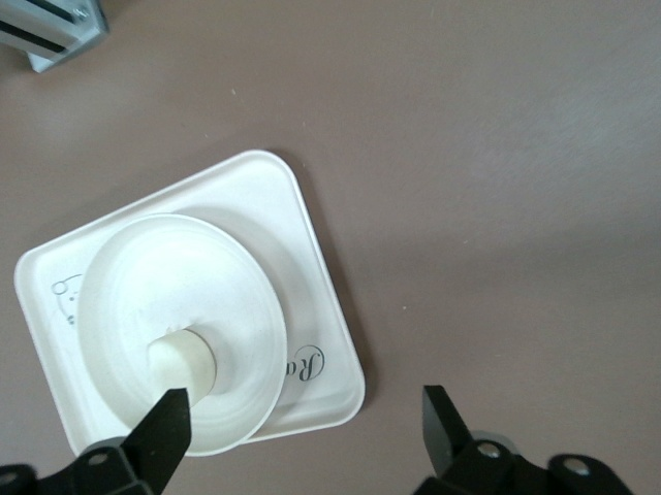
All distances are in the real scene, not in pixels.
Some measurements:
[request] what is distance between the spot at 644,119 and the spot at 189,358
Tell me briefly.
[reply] Approximately 35.3 cm.
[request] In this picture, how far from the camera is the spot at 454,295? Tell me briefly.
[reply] 28.1 cm, roughly.
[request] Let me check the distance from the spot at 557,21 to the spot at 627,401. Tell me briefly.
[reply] Straight line: 24.8 cm.
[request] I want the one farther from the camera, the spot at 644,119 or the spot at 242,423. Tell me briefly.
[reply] The spot at 242,423, by depth.
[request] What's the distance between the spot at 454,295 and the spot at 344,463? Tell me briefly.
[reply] Estimated: 16.3 cm.
